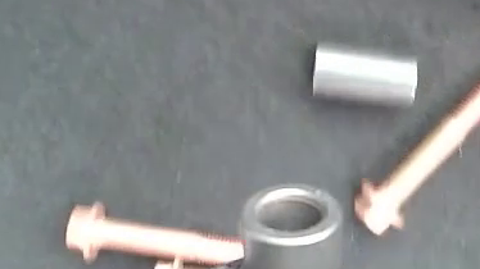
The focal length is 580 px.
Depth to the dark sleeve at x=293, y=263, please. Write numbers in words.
Eleven centimetres

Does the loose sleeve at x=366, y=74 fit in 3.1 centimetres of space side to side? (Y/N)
Y

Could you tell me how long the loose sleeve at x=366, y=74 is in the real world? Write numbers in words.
Four centimetres

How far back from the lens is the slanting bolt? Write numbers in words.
Twenty-one centimetres

